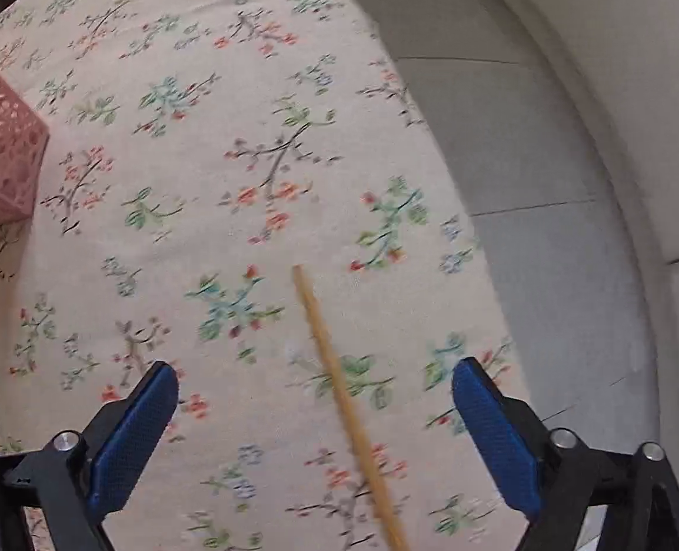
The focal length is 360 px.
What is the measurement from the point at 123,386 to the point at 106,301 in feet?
0.139

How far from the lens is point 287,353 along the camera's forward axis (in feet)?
0.507

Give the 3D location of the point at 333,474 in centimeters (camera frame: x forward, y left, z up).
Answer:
(14.4, 0.2, -8.8)

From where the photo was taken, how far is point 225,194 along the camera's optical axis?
0.551 ft

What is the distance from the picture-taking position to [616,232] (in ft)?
1.601

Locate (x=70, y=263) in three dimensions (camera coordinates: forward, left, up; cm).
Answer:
(15.3, 14.2, 0.5)

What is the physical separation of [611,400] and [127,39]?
0.730 m

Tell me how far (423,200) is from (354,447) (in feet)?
0.401

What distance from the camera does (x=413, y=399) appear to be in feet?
0.506

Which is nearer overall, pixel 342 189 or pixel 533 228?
pixel 342 189

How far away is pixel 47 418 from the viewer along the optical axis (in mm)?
134

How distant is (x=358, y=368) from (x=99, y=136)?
19.6 centimetres

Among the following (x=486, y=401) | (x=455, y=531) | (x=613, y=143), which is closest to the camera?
(x=486, y=401)

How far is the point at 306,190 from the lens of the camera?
0.172 meters

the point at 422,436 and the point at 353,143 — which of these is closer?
the point at 422,436

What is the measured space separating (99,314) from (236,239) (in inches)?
3.16

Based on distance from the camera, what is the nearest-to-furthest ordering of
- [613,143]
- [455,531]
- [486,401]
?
[486,401], [455,531], [613,143]

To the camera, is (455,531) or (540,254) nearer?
(455,531)

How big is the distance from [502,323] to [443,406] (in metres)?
0.050

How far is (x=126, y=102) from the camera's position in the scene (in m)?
0.176

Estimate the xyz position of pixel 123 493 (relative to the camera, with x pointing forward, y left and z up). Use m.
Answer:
(0.066, 0.053, -0.055)

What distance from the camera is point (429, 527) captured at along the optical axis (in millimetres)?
141

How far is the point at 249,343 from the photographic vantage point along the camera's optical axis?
154mm
